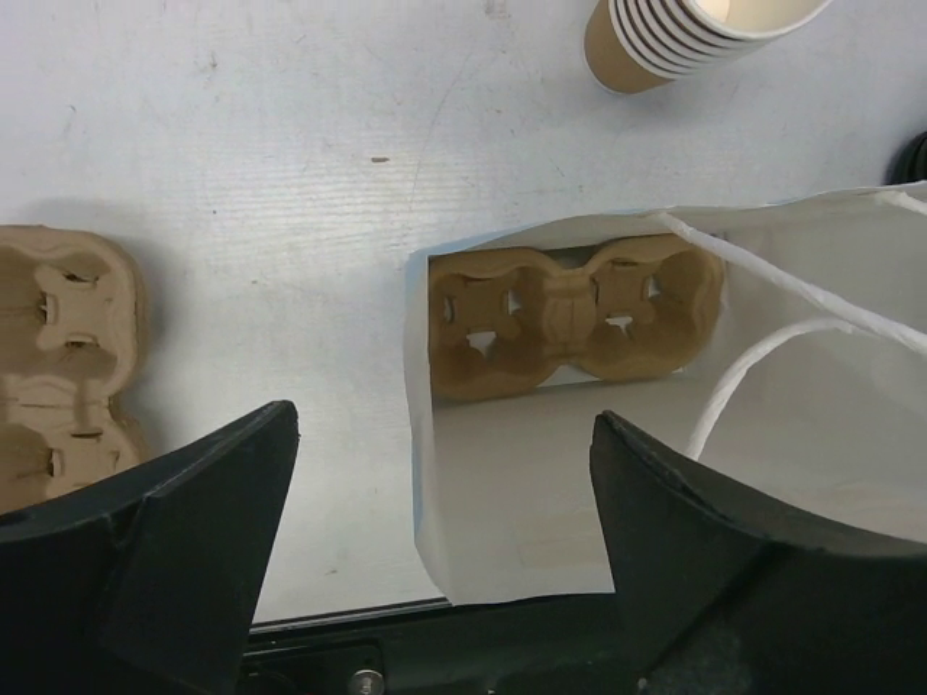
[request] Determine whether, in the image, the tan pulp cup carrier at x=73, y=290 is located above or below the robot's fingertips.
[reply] above
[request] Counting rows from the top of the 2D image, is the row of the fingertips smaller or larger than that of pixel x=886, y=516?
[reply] smaller
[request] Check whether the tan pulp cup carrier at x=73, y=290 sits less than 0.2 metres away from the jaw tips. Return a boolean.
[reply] false
